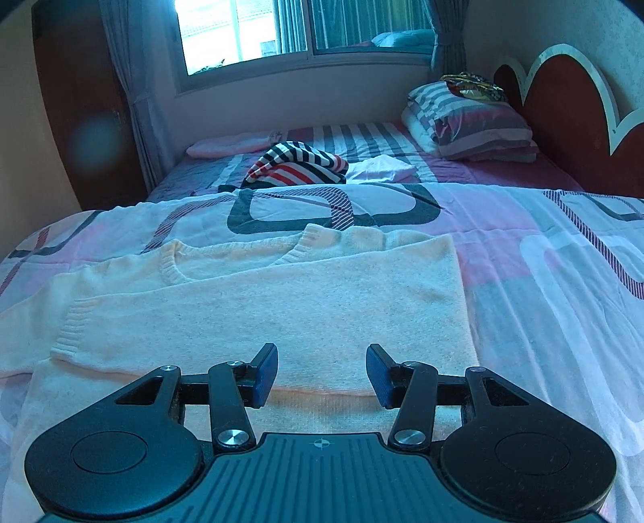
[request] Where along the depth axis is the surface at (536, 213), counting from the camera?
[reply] 31.8 cm
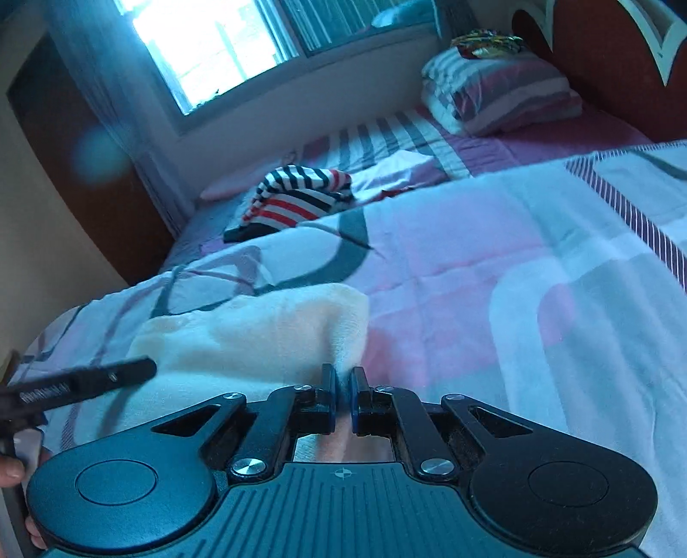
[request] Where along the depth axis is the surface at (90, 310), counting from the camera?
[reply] 43.7 cm
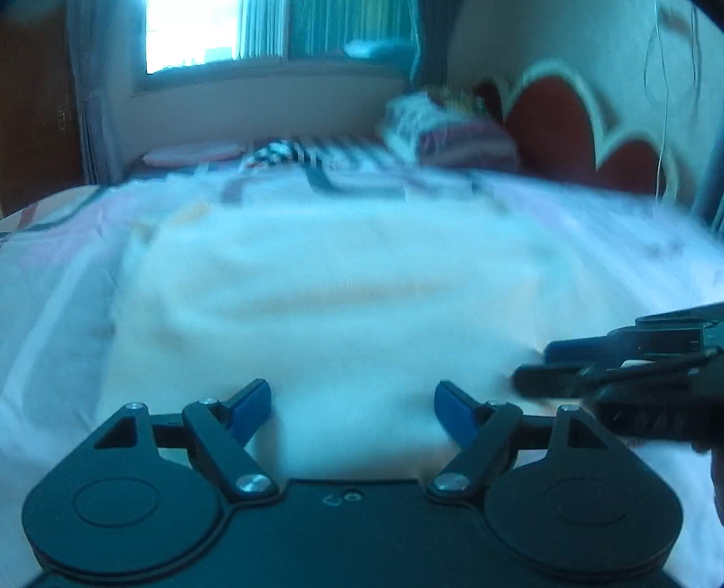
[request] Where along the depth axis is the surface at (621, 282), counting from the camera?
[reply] 28.4 cm
